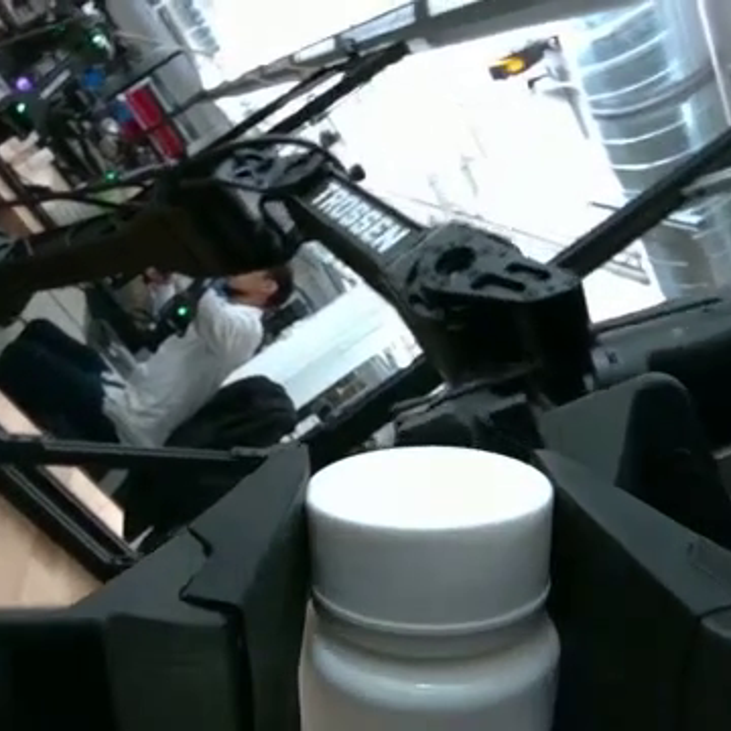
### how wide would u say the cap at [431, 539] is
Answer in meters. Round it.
0.03 m

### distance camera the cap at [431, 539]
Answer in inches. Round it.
3 in

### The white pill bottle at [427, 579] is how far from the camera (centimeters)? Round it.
8 cm

